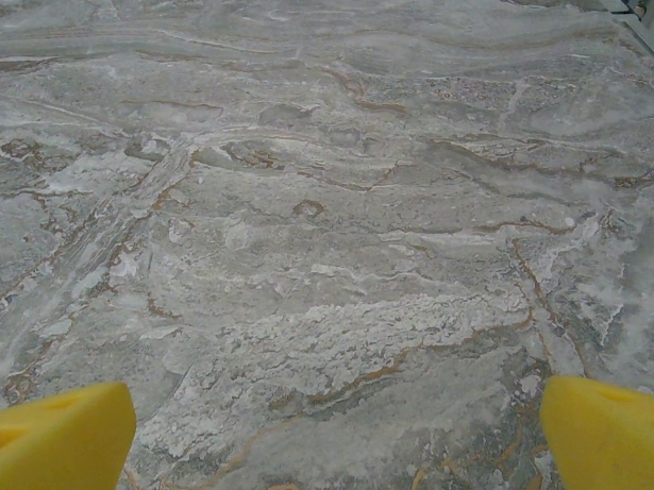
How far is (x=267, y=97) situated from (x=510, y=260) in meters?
0.175

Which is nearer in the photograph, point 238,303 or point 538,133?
point 238,303

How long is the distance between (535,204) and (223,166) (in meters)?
0.161

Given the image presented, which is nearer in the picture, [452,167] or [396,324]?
[396,324]

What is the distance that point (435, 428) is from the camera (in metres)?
0.142

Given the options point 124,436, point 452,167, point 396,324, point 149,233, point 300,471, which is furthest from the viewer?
point 452,167

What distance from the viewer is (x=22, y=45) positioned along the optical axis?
1.030ft

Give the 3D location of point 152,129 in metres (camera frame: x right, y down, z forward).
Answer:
(-0.103, -0.069, 0.246)

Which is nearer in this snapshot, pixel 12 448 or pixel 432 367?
pixel 12 448

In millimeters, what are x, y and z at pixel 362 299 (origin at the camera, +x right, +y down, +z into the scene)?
(15, 23, 173)

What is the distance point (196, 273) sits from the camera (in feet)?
0.603

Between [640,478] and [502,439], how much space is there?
0.079 m

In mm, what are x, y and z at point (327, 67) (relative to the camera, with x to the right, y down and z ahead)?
(0, -121, 281)

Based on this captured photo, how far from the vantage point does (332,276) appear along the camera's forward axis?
18.0 cm

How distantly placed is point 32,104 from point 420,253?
0.262 metres

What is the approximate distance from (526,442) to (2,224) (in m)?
0.249

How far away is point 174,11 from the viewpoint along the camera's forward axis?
13.44 inches

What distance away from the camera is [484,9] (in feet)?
1.071

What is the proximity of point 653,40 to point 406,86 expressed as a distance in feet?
0.712

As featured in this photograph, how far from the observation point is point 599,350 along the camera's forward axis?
0.512 feet

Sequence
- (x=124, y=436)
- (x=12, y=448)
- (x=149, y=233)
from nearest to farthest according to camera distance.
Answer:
(x=12, y=448) → (x=124, y=436) → (x=149, y=233)

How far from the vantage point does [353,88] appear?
26.5 cm

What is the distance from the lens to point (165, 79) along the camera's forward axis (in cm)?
27.9
